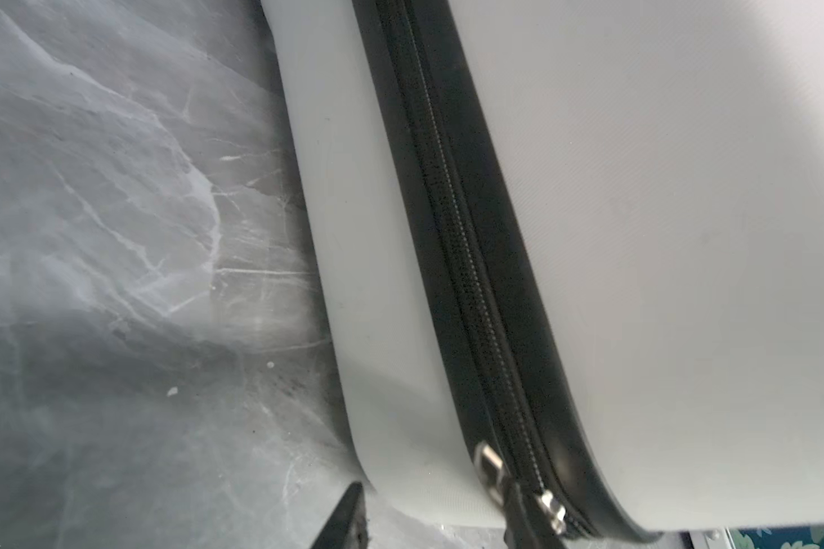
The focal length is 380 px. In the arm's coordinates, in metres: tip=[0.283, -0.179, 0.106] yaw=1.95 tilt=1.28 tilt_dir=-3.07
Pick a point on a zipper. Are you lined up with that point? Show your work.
Zipper: at (487, 339)
Spot straight below the gripper: (258, 545)
Gap right in the image ≈ 0.008 m
Gap up in the image ≈ 0.041 m
Image right, in the arm's axes = (cos(yaw), sin(yaw)) = (cos(1.95), sin(1.95)) = (-0.370, 0.929)
Image up, in the arm's axes = (-sin(yaw), cos(yaw)) = (-0.929, -0.370)
Move = gap right × image right + gap up × image up = 0.008 × (-0.370, 0.929) + 0.041 × (-0.929, -0.370) = (-0.041, -0.008) m
Goal = tip + move = (0.283, -0.179) + (-0.041, -0.008) = (0.242, -0.187) m
Length of the move = √((-0.041)² + (-0.008)²) = 0.042 m
Lined up (within 0.02 m)? 0.042 ≥ 0.02, so no
